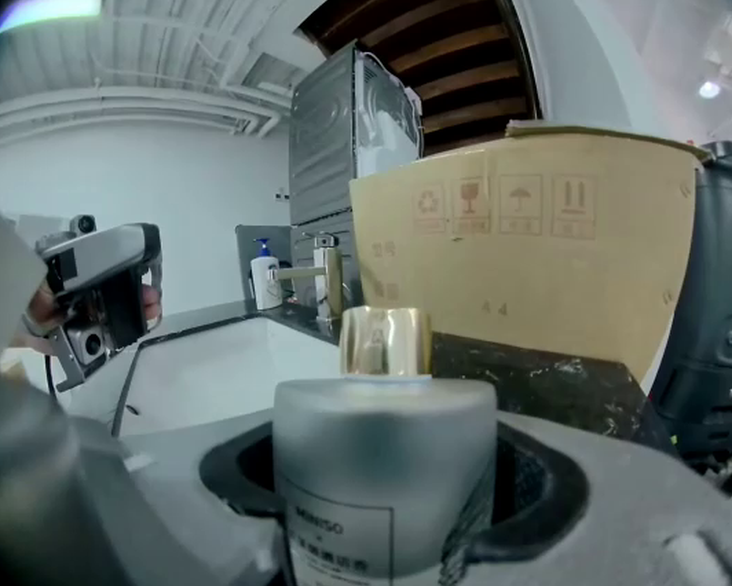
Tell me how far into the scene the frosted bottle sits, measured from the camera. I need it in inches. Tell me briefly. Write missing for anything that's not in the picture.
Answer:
Looks like 2.4 in.
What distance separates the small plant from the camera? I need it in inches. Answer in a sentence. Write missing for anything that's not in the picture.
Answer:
missing
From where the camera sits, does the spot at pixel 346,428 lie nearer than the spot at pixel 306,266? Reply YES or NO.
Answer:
YES.
